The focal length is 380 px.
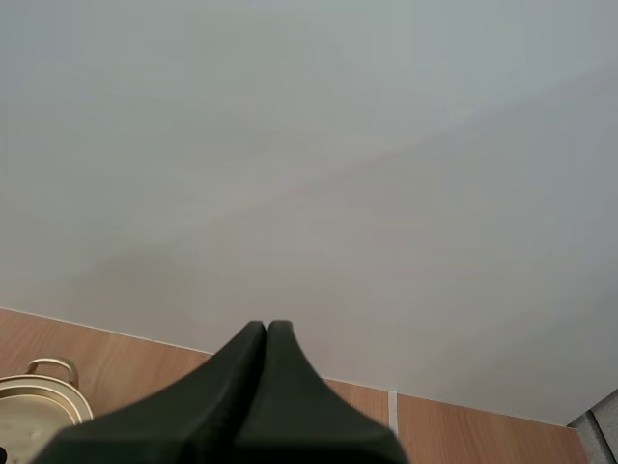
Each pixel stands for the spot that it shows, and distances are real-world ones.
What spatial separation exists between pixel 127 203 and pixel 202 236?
0.264ft

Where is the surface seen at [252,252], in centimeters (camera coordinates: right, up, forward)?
(-6.3, -1.8, 40.0)

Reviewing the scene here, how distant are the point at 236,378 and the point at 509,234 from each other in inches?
13.23

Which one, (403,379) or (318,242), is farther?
(403,379)

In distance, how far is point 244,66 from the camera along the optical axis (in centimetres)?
27.9

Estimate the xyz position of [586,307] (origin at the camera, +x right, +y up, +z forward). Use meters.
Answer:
(0.290, -0.076, 0.390)

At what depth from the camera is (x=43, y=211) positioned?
40.0 cm

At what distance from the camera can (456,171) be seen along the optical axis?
314mm

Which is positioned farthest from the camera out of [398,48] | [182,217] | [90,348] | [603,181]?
[90,348]

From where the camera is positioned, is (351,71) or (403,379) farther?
(403,379)

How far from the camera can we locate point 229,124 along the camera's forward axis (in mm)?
311

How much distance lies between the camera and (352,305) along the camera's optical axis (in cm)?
43.3

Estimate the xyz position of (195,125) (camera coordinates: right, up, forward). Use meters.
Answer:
(-0.098, 0.093, 0.315)

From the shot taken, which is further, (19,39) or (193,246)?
(193,246)

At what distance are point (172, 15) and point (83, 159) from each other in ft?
0.556

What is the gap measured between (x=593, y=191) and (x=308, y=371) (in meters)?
0.335

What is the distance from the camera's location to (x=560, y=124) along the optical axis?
0.280 m

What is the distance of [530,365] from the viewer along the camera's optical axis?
1.511 feet

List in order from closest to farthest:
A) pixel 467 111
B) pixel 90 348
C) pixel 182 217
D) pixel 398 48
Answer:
pixel 398 48, pixel 467 111, pixel 182 217, pixel 90 348

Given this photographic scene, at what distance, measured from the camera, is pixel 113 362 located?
0.500m

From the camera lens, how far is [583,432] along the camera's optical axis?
0.518 m

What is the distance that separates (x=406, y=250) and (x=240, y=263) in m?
0.177

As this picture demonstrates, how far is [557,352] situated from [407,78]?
37.4 cm
